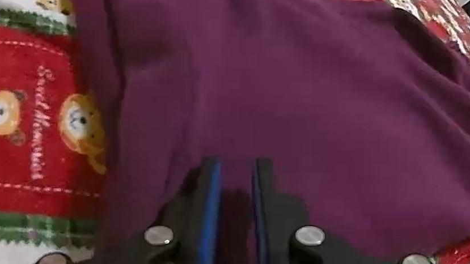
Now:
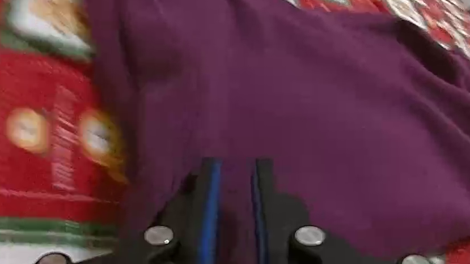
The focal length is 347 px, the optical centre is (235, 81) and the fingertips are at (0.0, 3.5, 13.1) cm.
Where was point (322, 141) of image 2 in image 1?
[322, 134]
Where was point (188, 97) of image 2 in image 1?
[179, 82]
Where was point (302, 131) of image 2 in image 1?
[301, 122]
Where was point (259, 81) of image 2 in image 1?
[256, 67]
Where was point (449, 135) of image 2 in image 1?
[451, 134]
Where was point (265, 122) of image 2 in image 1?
[262, 111]
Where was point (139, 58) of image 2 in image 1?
[126, 37]
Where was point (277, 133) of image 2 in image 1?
[274, 124]
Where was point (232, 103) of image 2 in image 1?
[225, 91]
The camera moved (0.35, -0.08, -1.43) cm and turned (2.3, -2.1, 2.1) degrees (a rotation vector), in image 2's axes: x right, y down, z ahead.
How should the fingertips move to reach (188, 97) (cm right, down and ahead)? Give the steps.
Same point in image 1: (179, 82)
Lens distortion: small
Corrected for the turn = (179, 82) rotated by (-2.3, 2.1, -2.1) degrees = (192, 98)
Shift in x = 192 − 188 = 4 px, too small to triangulate
Depth by eye ≈ 16.4 cm
Right of the camera = (x − centre x) × depth / focal length = (188 − 235) × 16.4 / 347 = -2.2 cm
Down from the camera = (y − centre y) × depth / focal length = (97 − 81) × 16.4 / 347 = 0.8 cm
Offset = (right, down, depth) − fingertips = (-2.2, 0.8, 16.4) − (0.0, 3.5, 13.1) = (-2.2, -2.7, 3.3) cm
Between the fingers? no
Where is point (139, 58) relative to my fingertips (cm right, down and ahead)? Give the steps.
Same point in image 1: (126, 37)
Lens distortion: small
Corrected for the turn = (126, 37) rotated by (-2.3, 2.1, -2.1) degrees = (139, 55)
Shift in y = 55 − 58 = -3 px, too small to triangulate
Depth by eye ≈ 17.6 cm
Right of the camera = (x − centre x) × depth / focal length = (139 − 235) × 17.6 / 347 = -4.9 cm
Down from the camera = (y − centre y) × depth / focal length = (58 − 81) × 17.6 / 347 = -1.2 cm
Offset = (right, down, depth) − fingertips = (-4.9, -1.2, 17.6) − (0.0, 3.5, 13.1) = (-4.9, -4.7, 4.5) cm
Between the fingers? no
